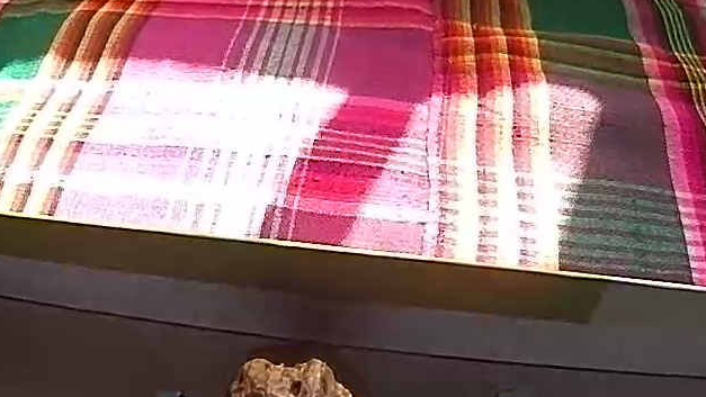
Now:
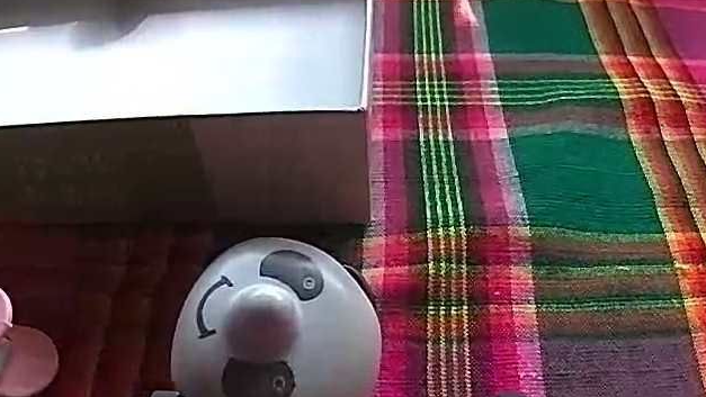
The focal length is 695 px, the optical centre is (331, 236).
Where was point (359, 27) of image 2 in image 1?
out of view
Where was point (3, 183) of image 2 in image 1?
out of view
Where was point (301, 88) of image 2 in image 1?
out of view
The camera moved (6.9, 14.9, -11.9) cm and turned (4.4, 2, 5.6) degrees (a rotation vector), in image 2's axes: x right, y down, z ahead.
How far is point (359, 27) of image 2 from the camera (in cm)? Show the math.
Match in image 1: out of view, so can't triangulate
Depth by eye ~ 22.2 cm
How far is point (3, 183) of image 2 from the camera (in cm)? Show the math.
Match in image 1: out of view, so can't triangulate
Depth by eye ~ 16.5 cm
